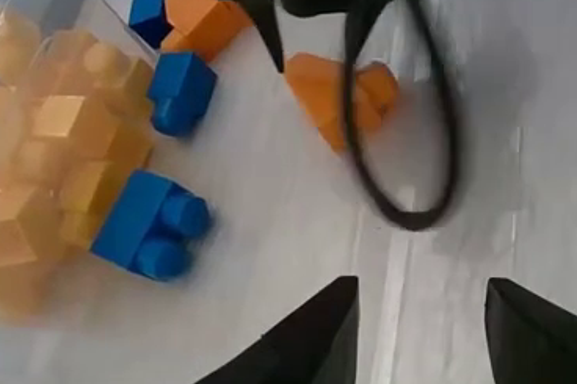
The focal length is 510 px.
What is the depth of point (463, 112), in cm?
31.2
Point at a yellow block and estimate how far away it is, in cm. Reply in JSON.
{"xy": [96, 177], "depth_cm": 34.3}
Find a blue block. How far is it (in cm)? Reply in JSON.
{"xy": [159, 217], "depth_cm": 32.3}
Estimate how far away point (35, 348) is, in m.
0.36
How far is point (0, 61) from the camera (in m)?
0.27
